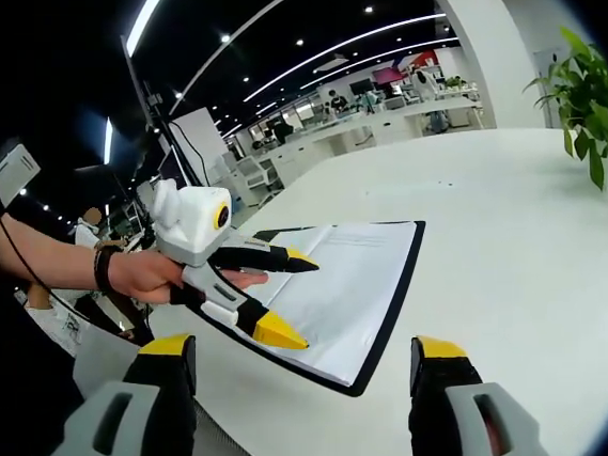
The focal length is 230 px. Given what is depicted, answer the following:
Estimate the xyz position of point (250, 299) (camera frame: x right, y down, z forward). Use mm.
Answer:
(-49, 65, 194)

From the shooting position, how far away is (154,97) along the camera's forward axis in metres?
0.622

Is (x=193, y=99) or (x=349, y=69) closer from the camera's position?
(x=193, y=99)

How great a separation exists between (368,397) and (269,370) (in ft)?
0.439

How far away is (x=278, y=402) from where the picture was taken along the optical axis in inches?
7.85

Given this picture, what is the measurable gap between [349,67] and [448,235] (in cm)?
655.5

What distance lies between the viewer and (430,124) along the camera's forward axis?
3646 millimetres

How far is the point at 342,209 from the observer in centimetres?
57.2

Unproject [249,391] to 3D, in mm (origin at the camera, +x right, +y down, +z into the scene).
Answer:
(-68, 204, 224)

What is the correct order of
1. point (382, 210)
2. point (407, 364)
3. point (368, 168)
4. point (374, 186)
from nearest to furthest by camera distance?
point (407, 364) → point (382, 210) → point (374, 186) → point (368, 168)

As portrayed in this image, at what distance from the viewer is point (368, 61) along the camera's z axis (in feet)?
16.071

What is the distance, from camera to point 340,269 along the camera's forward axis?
0.356m

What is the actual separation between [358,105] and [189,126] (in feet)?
13.327

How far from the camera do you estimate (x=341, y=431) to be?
145mm

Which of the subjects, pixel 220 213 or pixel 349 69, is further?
pixel 349 69

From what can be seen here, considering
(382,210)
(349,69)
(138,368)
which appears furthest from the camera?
(349,69)

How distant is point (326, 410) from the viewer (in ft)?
0.566

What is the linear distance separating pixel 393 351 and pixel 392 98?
4414 millimetres

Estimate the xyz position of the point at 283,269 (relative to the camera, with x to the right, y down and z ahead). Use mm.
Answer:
(-25, 52, 280)

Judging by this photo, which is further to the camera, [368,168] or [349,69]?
[349,69]

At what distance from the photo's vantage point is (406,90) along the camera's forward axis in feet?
12.565

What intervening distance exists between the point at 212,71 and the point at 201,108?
1152mm

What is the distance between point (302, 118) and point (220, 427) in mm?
6116
